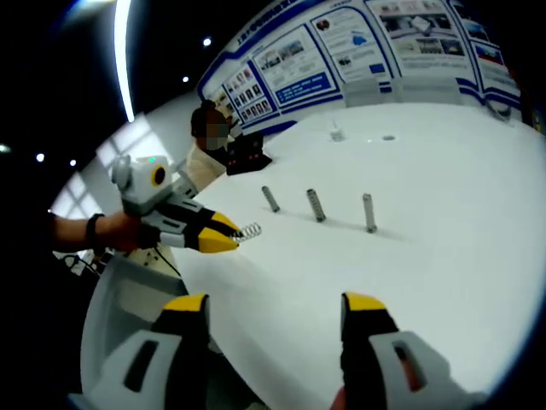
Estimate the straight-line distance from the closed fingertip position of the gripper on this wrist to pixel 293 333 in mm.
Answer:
81

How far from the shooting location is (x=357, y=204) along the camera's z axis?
10.87 inches

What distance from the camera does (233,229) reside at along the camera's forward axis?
0.226 metres

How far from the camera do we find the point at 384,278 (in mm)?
163

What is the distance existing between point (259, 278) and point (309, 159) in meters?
0.382

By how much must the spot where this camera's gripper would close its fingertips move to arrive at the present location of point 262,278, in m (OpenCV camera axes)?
(-0.024, 0.033, 0.120)

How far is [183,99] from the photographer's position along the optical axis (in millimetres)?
3602

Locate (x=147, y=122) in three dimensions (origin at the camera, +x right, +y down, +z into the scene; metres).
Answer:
(-3.176, -2.202, 3.159)

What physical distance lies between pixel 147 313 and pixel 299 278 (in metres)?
2.129

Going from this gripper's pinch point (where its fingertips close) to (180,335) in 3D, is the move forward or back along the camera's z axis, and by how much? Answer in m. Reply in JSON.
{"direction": "back", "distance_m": 0.067}

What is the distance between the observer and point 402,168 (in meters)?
0.286

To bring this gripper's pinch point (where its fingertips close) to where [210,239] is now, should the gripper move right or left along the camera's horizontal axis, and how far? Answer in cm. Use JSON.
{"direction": "left", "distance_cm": 8.0}

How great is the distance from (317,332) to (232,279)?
6.41 inches

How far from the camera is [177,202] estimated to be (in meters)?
0.229

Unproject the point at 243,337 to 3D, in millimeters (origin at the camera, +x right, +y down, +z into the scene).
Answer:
(-40, 155, 178)

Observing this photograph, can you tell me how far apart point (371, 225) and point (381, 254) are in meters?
0.044

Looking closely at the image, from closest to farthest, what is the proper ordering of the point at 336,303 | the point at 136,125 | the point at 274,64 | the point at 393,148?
the point at 336,303
the point at 393,148
the point at 274,64
the point at 136,125

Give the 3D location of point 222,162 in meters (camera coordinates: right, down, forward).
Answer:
(-0.306, -0.279, 0.960)

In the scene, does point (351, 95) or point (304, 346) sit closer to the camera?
point (304, 346)

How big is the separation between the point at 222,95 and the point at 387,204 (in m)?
4.193

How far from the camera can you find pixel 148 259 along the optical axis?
7.887 ft

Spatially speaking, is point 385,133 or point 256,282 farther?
point 385,133

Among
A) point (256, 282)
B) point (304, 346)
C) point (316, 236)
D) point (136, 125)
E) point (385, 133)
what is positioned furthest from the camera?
point (136, 125)

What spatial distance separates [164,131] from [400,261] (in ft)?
16.054

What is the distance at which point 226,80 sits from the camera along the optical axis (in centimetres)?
283.4

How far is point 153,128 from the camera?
3313 mm
